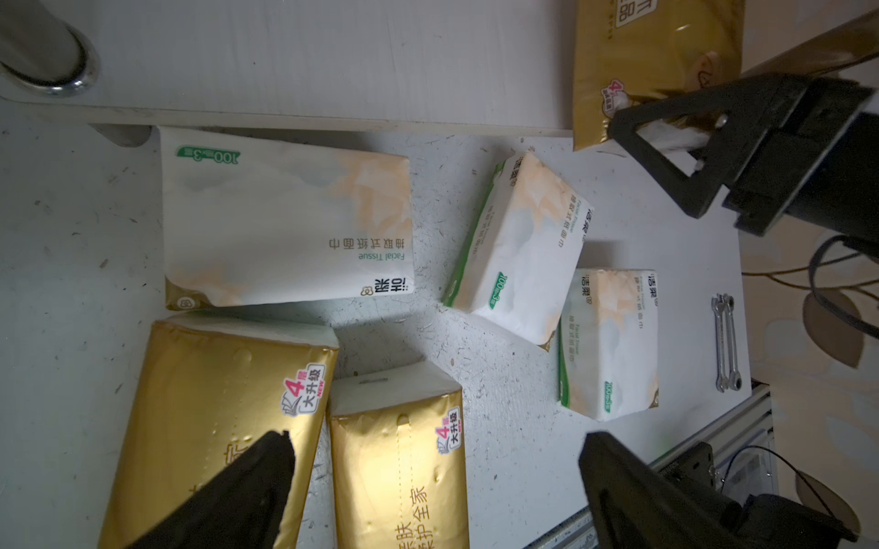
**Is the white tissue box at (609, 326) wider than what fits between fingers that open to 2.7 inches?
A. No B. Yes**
B

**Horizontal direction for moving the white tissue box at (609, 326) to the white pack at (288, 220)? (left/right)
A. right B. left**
B

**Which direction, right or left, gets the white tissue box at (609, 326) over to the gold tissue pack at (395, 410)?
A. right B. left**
B

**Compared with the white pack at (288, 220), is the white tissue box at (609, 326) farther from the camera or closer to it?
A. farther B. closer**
A

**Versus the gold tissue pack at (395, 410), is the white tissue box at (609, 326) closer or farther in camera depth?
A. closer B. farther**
B

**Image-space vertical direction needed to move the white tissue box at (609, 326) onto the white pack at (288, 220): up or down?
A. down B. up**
B

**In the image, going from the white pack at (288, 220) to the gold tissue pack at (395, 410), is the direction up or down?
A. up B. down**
B

